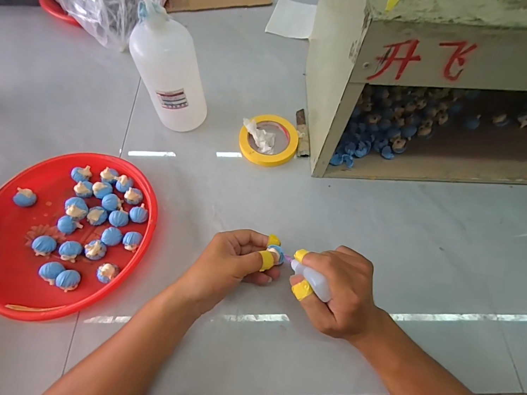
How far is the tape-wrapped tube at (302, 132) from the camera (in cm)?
54.2
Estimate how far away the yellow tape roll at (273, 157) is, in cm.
52.2
